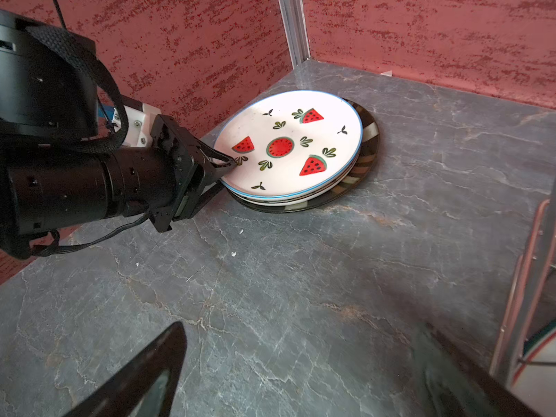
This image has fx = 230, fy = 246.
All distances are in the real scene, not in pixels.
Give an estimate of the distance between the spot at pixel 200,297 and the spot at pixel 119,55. approximately 371 mm
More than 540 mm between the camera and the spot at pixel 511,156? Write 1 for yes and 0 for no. 0
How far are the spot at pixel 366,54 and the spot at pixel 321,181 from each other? approximately 345 mm
